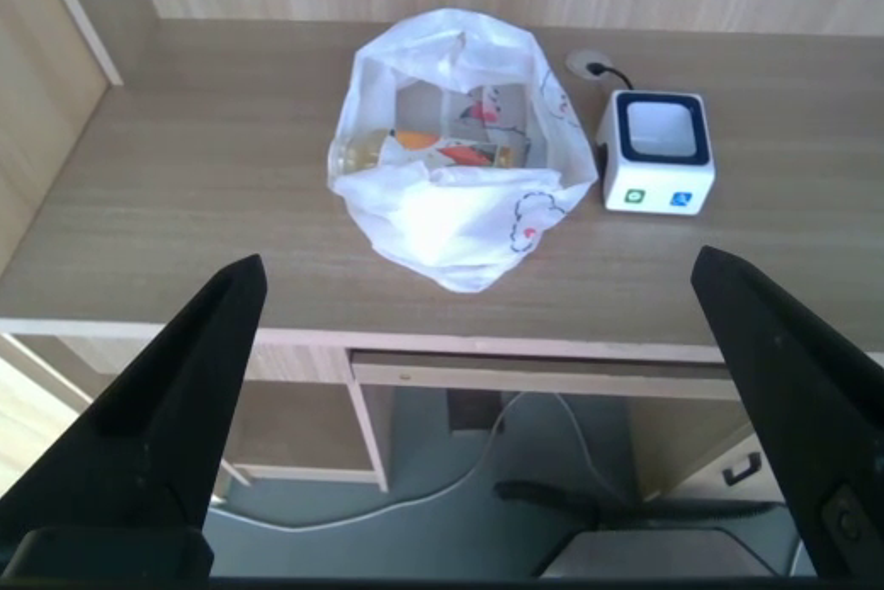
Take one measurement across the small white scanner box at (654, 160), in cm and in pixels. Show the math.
Actual size ≈ 12.2 cm
Edges: (651, 211), (659, 92)
Apparent size = sqrt((659 - 651)^2 + (211 - 92)^2) = 119 px
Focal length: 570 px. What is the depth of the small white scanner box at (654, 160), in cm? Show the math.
Depth = focal length * actual size / apparent size = 570 * 12.2 / 119 = 58.4 cm
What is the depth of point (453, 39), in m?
0.58
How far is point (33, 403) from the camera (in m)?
0.65
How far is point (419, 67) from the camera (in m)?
0.62
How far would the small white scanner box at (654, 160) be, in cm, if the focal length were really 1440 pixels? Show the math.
Depth = focal length * actual size / apparent size = 1440 * 12.2 / 119 = 147.6 cm
